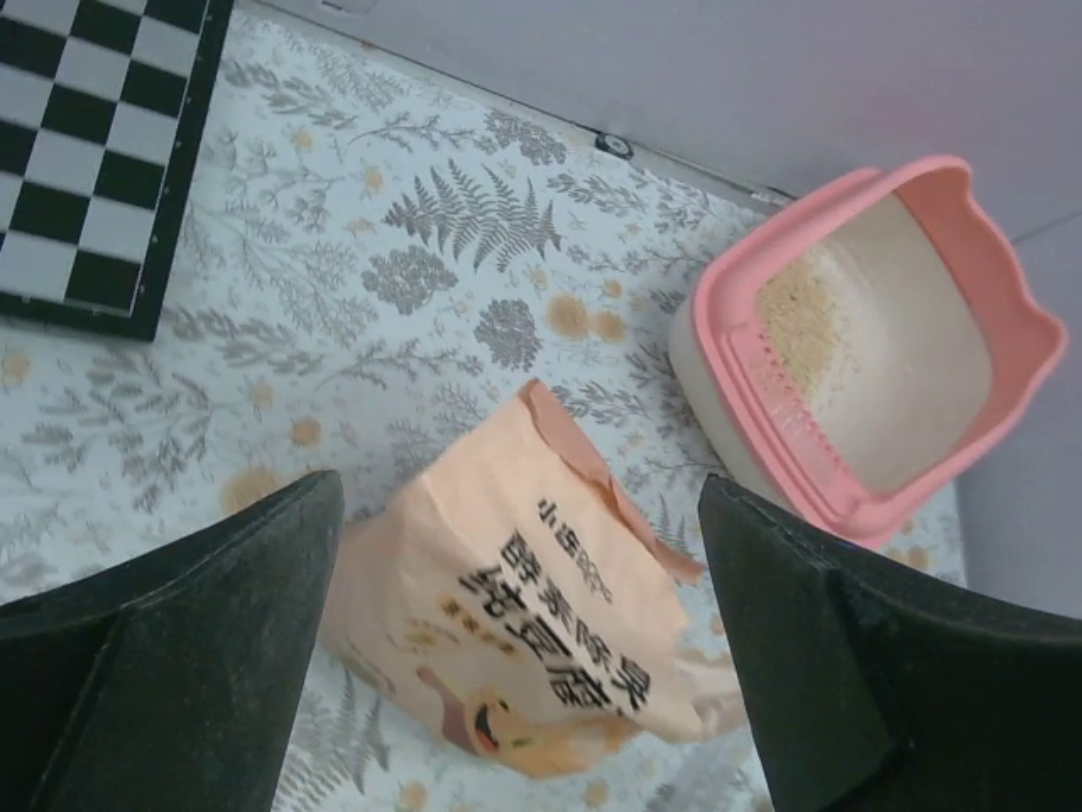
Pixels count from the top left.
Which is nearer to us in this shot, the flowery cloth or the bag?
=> bag
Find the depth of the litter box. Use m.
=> 0.719
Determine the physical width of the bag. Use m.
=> 0.170
